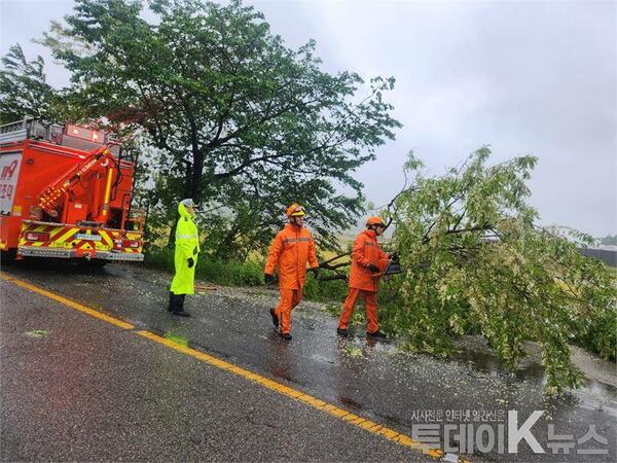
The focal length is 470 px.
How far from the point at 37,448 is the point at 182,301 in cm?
409

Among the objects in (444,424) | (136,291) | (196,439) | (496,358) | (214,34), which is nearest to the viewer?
(196,439)

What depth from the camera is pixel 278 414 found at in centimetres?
363

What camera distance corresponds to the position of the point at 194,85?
10.9m

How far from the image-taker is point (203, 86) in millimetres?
10953

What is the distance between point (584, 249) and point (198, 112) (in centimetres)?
939

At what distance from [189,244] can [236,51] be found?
669cm

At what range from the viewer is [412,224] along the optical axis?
22.8 feet

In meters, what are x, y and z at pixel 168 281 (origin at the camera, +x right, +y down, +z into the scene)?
(-2.99, 1.06, 10.09)

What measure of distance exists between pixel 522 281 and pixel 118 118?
416 inches

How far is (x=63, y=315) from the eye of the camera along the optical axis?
597cm

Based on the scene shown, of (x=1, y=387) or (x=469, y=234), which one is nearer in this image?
(x=1, y=387)

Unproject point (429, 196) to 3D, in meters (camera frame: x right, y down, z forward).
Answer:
(1.72, -0.51, 6.76)

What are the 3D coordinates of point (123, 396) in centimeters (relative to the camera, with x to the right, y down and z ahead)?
(-145, 129, 372)

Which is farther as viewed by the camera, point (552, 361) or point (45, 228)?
point (45, 228)

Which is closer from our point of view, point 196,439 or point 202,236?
point 196,439

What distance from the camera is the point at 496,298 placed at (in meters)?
5.84

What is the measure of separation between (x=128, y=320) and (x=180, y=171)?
773 centimetres

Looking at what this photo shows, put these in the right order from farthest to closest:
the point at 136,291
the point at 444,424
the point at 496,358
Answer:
the point at 136,291, the point at 496,358, the point at 444,424

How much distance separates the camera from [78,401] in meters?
3.56

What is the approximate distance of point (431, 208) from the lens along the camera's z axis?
22.3 ft

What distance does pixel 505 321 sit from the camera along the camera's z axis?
5.72 m

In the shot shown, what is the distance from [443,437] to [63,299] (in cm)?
570
